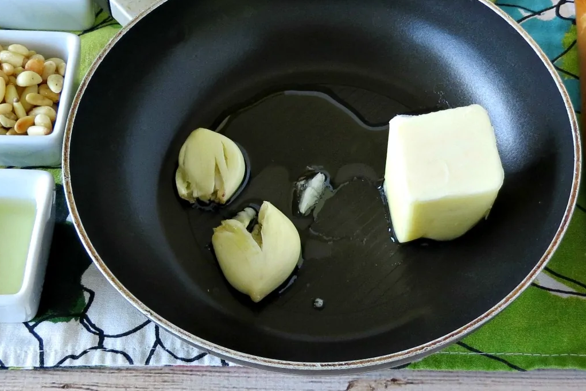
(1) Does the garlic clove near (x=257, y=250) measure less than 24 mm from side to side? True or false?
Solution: false
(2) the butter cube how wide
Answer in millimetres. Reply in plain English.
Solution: My estimate is 45 mm.
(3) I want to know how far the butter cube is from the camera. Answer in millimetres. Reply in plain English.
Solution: 348 mm, roughly.
